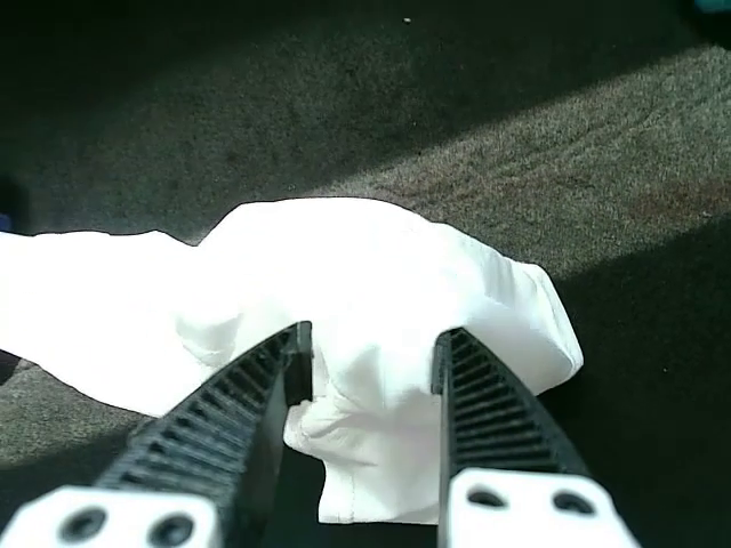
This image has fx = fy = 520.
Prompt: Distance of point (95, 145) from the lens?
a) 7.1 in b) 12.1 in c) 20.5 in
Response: b

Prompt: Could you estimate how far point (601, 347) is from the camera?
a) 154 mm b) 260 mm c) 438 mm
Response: b

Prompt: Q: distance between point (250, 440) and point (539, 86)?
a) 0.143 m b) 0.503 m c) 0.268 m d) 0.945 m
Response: c

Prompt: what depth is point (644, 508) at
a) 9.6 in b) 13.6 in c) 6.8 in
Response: a

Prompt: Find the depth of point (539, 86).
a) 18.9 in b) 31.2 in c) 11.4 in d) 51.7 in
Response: c

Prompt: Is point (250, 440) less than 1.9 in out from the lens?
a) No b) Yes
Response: a

